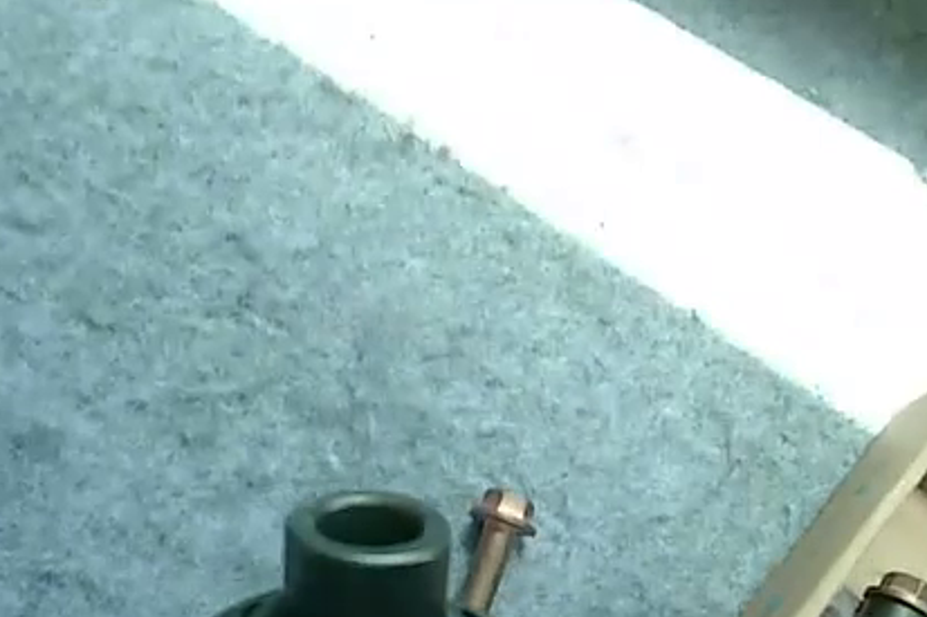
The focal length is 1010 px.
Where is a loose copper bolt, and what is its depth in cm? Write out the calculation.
Location: (497, 541)
Edges: (462, 588), (519, 494)
Apparent size = √((519 - 462)² + (588 - 494)²) = 110 px
Real size ≈ 3.2 cm
Distance from the camera = focal length · real size / apparent size = 1010 · 3.2 / 110 = 29.4 cm
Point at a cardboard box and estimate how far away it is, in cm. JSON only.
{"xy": [916, 461], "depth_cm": 26.7}
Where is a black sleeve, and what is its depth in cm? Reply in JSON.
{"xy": [364, 573], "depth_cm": 10.4}
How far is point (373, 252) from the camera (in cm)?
33.2
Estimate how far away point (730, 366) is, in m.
0.33
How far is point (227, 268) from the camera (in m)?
0.33
